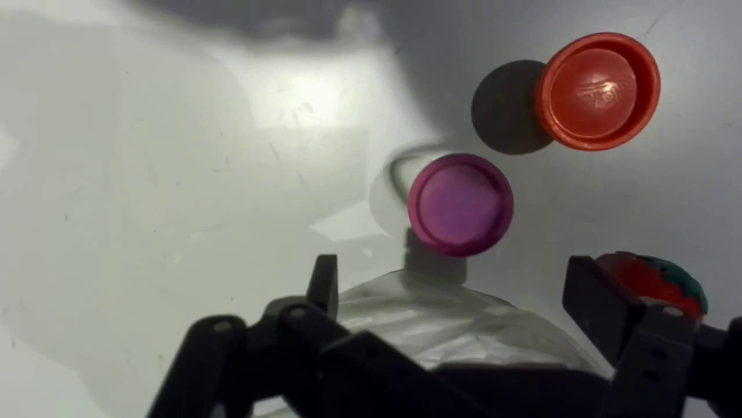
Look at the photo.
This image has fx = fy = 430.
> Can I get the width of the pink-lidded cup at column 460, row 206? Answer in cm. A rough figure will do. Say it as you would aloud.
five centimetres
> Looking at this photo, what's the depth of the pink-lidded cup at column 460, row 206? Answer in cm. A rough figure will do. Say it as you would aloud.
twenty-one centimetres
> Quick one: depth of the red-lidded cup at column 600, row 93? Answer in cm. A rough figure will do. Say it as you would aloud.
nineteen centimetres
